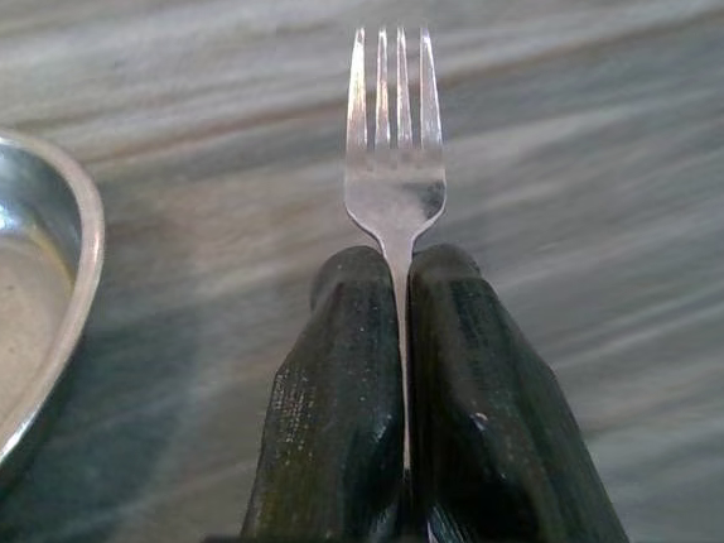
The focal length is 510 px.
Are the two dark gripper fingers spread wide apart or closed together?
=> Closed together
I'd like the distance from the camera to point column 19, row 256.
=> Approximately 148 mm.
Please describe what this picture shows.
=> Two dark gripper fingers hold a silver fork by its handle above a gray, wood-patterned surface, with part of a shiny metal dish visible at the left edge.
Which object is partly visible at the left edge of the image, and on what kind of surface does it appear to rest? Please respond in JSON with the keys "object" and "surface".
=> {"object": "metal dish", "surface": "gray streaked surface"}
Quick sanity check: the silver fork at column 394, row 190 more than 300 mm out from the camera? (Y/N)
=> N.
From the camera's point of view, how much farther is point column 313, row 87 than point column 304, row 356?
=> Approximately 145 mm.
